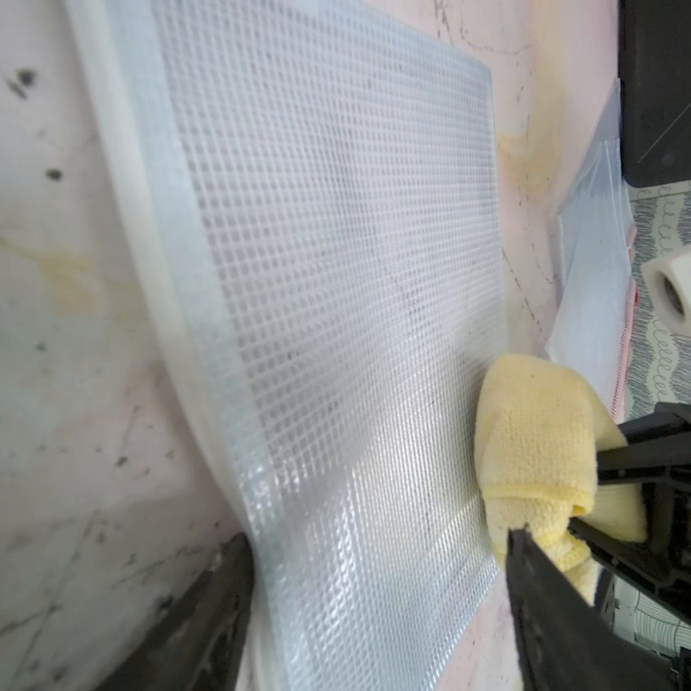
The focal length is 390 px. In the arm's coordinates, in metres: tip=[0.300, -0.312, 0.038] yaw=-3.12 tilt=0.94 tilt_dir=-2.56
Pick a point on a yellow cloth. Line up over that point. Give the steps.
Yellow cloth: pixel (543, 418)
Going straight down, the gripper lands at: (321, 526)
Gap right in the picture ≈ 0.082 m
Gap up in the picture ≈ 0.019 m
Picture right, in the arm's axes = (cos(yaw), sin(yaw)) = (cos(-3.12), sin(-3.12)) = (-1.000, -0.022)
Picture up, in the arm's axes = (-sin(yaw), cos(yaw)) = (0.022, -1.000)
Move = gap right * picture right + gap up * picture up = 0.082 * (-1.000, -0.022) + 0.019 * (0.022, -1.000) = (-0.082, -0.021) m
Target = tip + move = (0.300, -0.312) + (-0.082, -0.021) = (0.218, -0.333) m
Length of the move = sqrt((-0.082)^2 + (-0.021)^2) = 0.085 m
Lined up already (within 0.02 m)? 0.085 >= 0.02, so no
